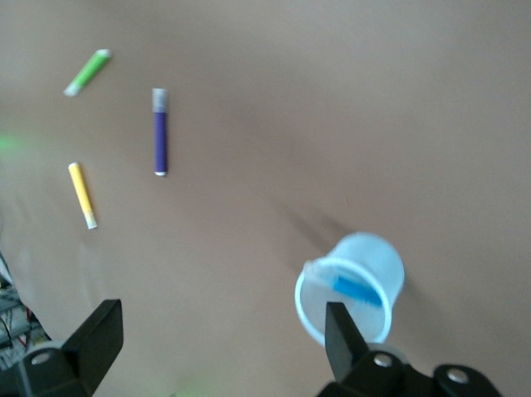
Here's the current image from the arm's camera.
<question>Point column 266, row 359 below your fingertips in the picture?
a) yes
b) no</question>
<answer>a</answer>
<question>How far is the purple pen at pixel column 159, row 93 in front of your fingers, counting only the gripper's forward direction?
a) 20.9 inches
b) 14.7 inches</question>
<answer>b</answer>
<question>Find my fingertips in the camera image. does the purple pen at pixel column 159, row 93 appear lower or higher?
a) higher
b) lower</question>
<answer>a</answer>
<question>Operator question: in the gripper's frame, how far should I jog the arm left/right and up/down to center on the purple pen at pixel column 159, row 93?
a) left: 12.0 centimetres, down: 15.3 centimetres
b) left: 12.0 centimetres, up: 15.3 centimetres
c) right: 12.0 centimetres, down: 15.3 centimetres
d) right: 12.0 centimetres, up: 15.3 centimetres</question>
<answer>b</answer>
